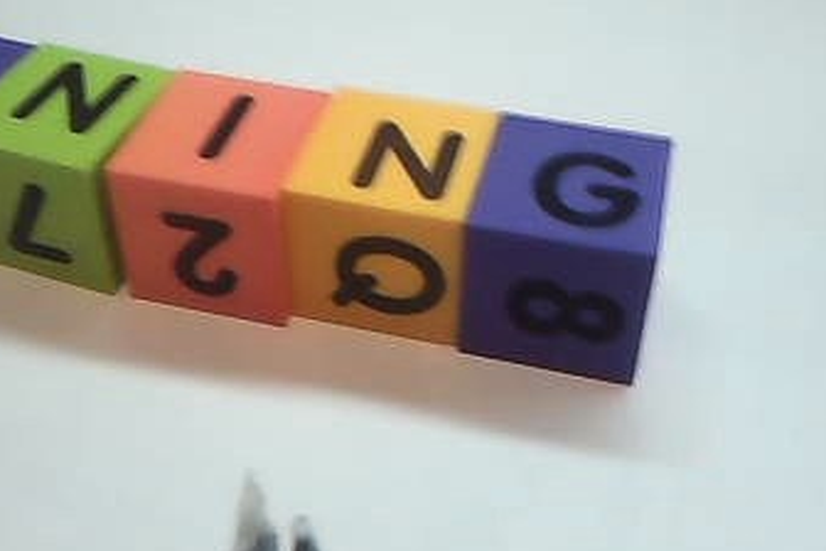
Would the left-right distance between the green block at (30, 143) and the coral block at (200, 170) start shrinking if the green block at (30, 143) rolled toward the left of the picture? no
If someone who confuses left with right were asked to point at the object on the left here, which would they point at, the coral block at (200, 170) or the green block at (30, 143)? the coral block
